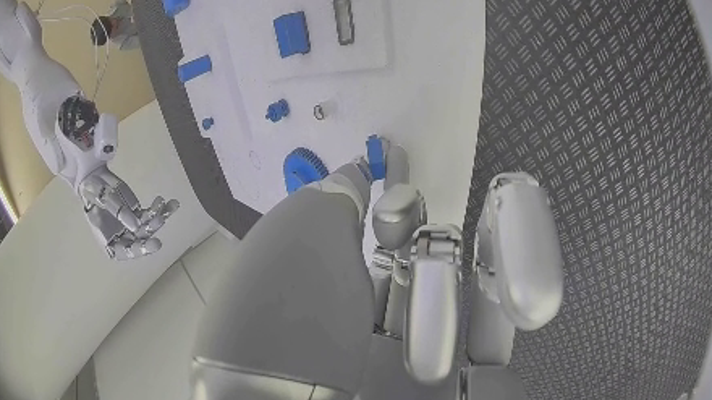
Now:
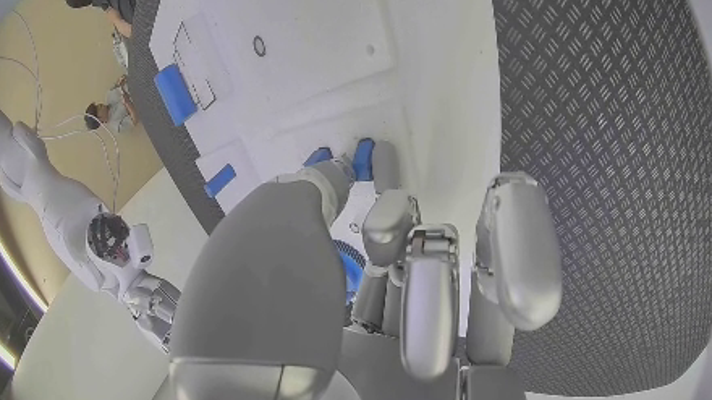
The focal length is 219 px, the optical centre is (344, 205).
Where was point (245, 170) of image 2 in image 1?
[221, 61]
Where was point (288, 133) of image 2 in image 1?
[267, 5]
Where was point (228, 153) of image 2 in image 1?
[209, 42]
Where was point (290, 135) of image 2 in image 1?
[268, 7]
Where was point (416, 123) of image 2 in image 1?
out of view
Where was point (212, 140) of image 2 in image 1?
[197, 30]
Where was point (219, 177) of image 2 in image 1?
[193, 65]
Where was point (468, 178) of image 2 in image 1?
[450, 49]
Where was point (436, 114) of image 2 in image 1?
out of view
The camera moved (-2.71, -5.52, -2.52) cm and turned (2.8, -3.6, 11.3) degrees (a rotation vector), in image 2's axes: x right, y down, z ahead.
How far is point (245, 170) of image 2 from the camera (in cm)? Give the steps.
Same point in image 1: (221, 61)
Lens distortion: too large to triangulate
Estimated depth ≈ 23.3 cm
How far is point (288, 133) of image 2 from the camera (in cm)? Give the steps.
Same point in image 1: (267, 5)
Lens distortion: too large to triangulate
Estimated depth ≈ 16.8 cm
